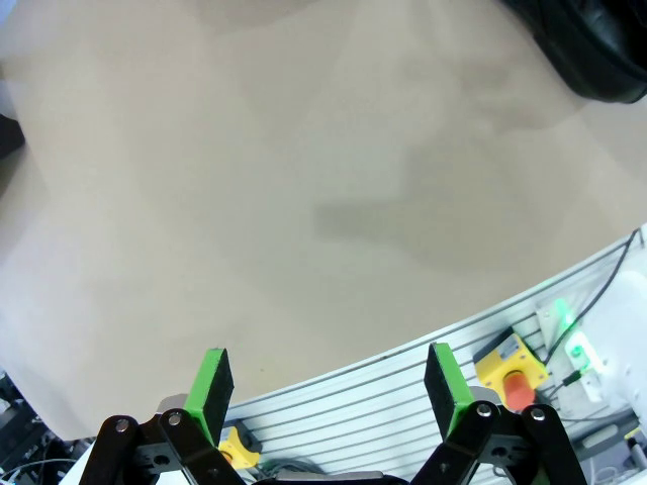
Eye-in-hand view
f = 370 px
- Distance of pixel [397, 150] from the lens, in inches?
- About 10.7 inches
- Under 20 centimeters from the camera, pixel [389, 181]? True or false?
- False
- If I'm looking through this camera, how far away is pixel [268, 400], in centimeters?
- About 56.4 centimeters
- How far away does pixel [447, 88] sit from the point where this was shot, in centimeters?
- About 25.0 centimeters
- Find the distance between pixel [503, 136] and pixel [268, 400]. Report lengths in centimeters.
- About 51.3 centimeters
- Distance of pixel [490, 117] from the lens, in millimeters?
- About 251 millimeters
